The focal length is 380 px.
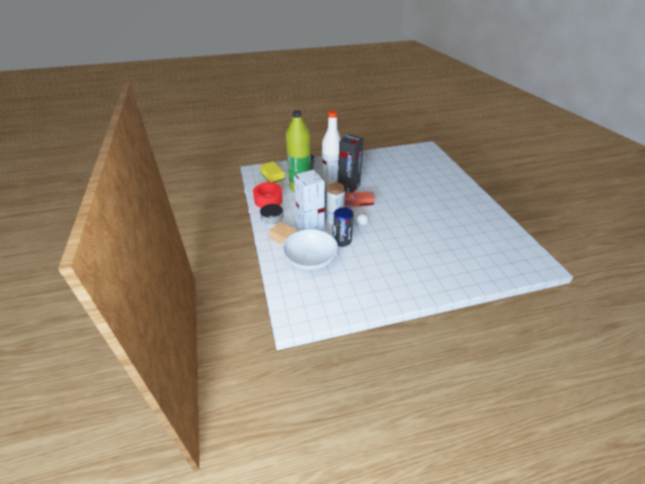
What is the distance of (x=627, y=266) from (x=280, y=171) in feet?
6.551

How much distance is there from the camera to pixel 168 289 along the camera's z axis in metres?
1.365

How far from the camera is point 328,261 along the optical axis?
1.141 metres

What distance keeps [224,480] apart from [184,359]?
441 mm

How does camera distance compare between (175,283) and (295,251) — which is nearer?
(295,251)

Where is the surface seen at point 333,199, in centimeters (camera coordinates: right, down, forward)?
(3.6, -14.4, 126.6)

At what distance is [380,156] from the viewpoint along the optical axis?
171.0cm

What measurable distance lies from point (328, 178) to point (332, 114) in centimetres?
25.4

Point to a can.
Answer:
(343, 226)

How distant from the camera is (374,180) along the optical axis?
61.43 inches

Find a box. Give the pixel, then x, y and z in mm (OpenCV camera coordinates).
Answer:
(280, 232), at (-139, -32, 1256)

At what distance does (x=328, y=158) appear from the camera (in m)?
1.429

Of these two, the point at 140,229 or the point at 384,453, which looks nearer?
the point at 140,229

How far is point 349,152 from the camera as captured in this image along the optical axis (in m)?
1.380

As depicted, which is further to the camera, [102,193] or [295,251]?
[295,251]

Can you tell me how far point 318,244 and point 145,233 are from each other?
549mm

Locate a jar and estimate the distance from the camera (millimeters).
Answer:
(334, 199), 1265 millimeters

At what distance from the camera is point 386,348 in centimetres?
171.7

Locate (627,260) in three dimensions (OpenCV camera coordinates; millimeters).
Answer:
(1728, 106, 2140)

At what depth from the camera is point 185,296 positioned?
65.71 inches
